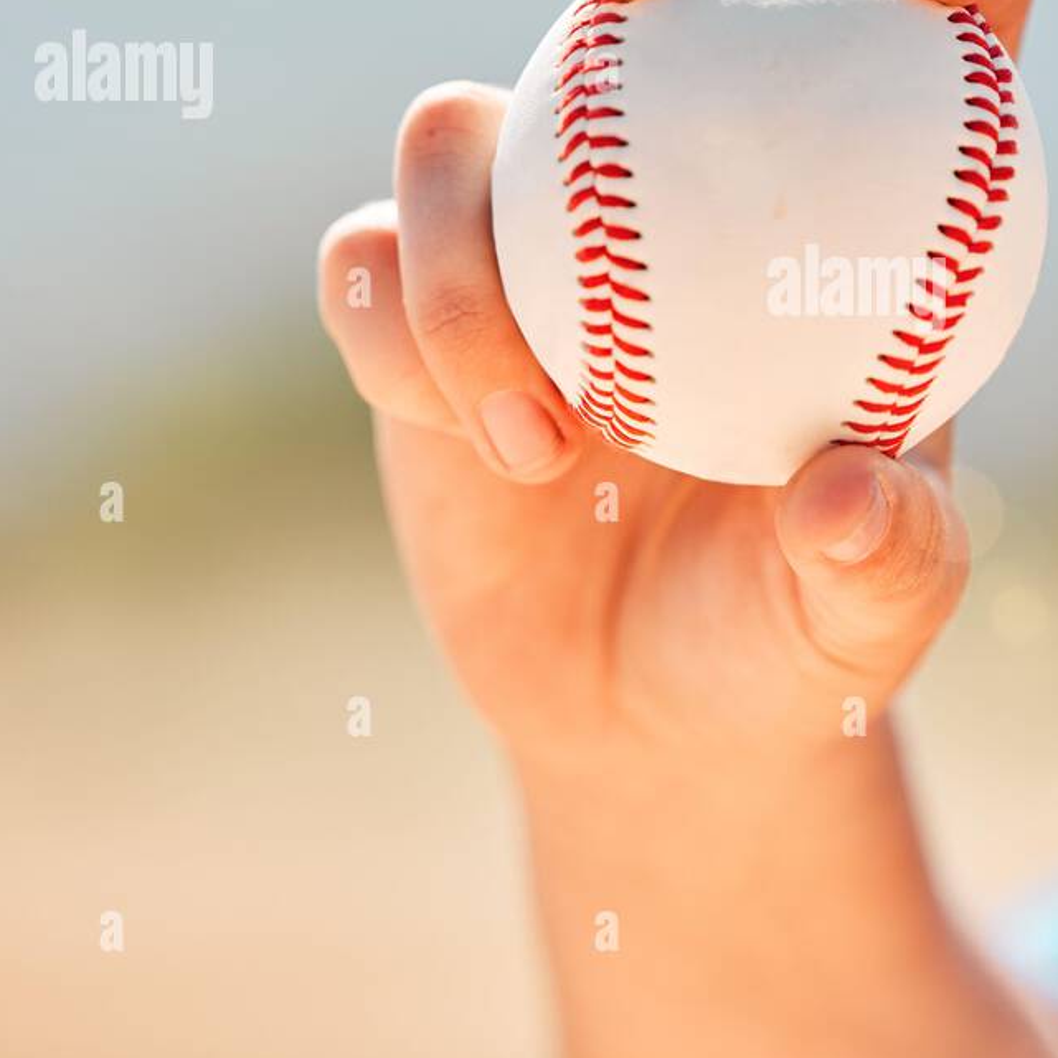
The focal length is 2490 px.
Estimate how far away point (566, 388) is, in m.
0.337
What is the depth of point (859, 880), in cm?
37.6
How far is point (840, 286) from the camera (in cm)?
32.4
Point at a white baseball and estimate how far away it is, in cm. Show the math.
Position in the image: (768, 203)
Edge pixels: (535, 354), (1004, 50)
Apparent span = sqrt((1004 - 535)^2 + (354 - 50)^2) = 559 px
Real span: about 7.3 cm
Distance from the camera = focal length * real span / apparent span = 2490 * 7.3 / 559 = 32.5 cm
